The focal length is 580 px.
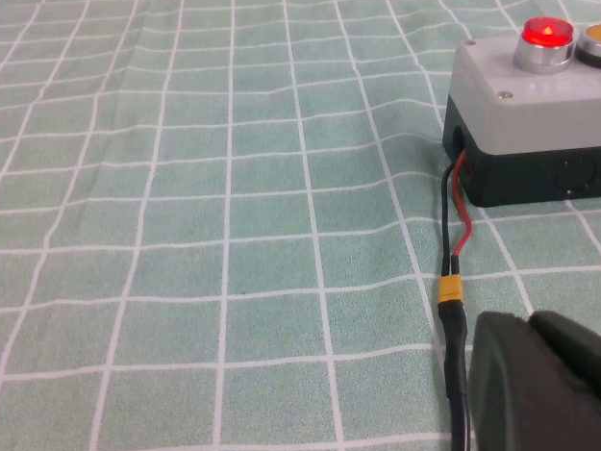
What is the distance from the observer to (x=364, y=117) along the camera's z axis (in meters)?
0.42

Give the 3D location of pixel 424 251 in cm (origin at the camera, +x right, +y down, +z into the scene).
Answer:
(6.6, 1.4, 30.9)

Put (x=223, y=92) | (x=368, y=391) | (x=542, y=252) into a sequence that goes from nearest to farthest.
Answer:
(x=368, y=391) < (x=542, y=252) < (x=223, y=92)

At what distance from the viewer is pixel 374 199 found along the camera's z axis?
0.35 metres

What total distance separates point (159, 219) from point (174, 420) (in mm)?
141

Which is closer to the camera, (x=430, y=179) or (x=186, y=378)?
(x=186, y=378)

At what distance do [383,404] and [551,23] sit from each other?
21.5cm

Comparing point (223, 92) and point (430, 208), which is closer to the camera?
point (430, 208)

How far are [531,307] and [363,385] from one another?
0.292 ft

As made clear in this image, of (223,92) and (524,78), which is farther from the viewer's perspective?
(223,92)

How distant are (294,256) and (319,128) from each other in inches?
5.07

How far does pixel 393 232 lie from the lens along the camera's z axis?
324mm

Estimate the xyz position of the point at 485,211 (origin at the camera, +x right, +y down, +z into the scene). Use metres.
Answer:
(0.103, -0.008, 0.329)

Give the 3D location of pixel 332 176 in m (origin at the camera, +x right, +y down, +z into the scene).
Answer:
(0.020, -0.031, 0.370)

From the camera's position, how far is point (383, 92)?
17.36 inches

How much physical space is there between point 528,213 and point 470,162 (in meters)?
0.04

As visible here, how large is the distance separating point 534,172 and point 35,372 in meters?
0.27

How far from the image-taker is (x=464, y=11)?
0.53 metres

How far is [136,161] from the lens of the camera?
41.1 cm

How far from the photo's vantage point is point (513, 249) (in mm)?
303

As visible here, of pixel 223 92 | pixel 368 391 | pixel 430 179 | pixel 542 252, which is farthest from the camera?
pixel 223 92

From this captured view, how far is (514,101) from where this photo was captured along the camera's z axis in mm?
290

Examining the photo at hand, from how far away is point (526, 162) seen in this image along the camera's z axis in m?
0.31
